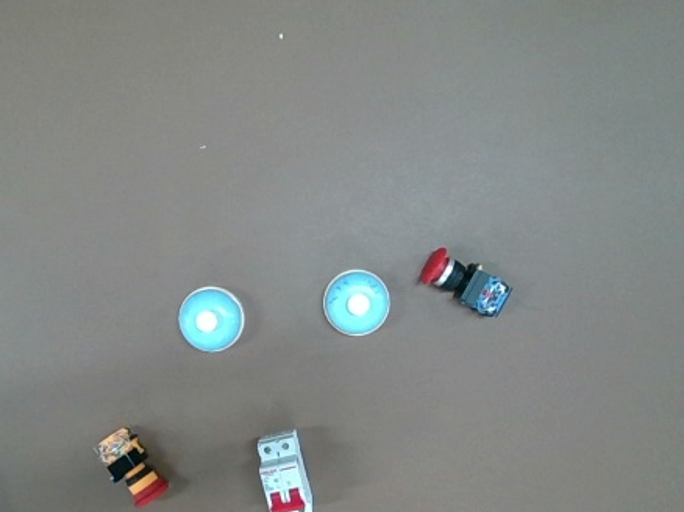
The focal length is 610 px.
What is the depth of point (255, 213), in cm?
58.8
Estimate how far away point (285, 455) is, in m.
0.563
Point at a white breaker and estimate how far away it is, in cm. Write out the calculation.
Location: (285, 475)
Edge pixels: (263, 481), (305, 470)
Apparent size = sqrt((305 - 263)^2 + (481 - 470)^2) = 43 px
Actual size: about 4.0 cm
Depth = focal length * actual size / apparent size = 610 * 4.0 / 43 = 56.7 cm
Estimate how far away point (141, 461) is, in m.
0.595
